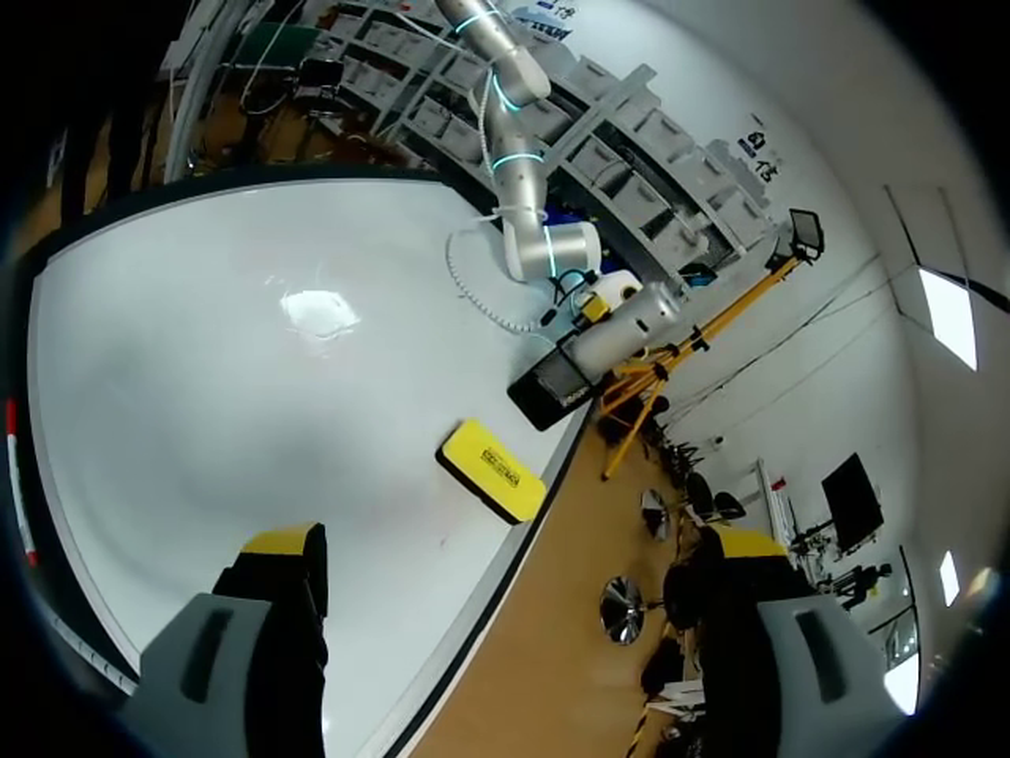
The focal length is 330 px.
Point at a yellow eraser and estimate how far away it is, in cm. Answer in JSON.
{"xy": [471, 454], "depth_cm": 29.9}
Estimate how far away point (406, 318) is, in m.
0.376
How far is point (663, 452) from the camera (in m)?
2.493
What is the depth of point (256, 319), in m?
0.242
